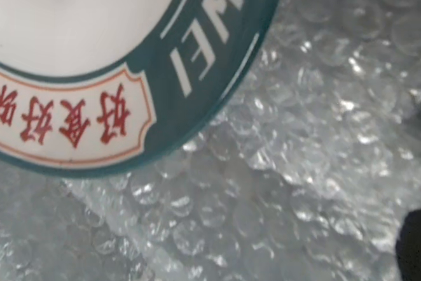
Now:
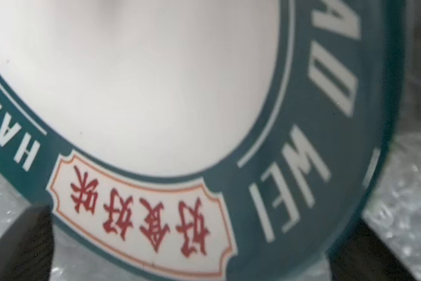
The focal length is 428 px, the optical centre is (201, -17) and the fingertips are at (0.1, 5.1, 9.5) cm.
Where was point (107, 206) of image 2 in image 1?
[25, 115]
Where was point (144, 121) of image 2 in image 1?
[69, 23]
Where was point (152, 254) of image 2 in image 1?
[70, 151]
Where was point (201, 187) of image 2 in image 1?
[124, 71]
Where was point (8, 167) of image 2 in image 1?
out of view
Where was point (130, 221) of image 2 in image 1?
[50, 125]
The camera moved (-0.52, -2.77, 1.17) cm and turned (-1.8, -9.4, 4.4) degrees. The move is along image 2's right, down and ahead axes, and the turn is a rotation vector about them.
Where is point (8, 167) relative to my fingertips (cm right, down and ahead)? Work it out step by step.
In image 1: out of view, so can't triangulate
Depth by eye: about 17.8 cm
Right of the camera: about -8.0 cm
Down from the camera: about 7.2 cm
Offset = (right, down, depth) - fingertips = (-8.0, 7.2, 17.8) - (0.1, 5.1, 9.5) = (-8.1, 2.1, 8.3) cm
Would closing now pinch that exact spot? no
